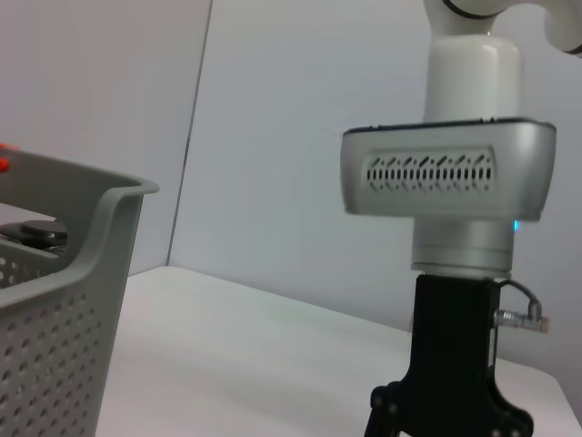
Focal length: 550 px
Depth order question: does the spot at (69,188) come after the spot at (81,40) going away from the camera? (Y/N)
N
what is distance between the spot at (192,233) and the spot at (112,57)
Tell me briefly.
About 313 mm apart.
how far away is the spot at (112,57) from the camera in this shot
Tell me briefly.
Approximately 642 mm.
The spot at (406,223) — depth? Answer in a sentence.
Its depth is about 800 mm.
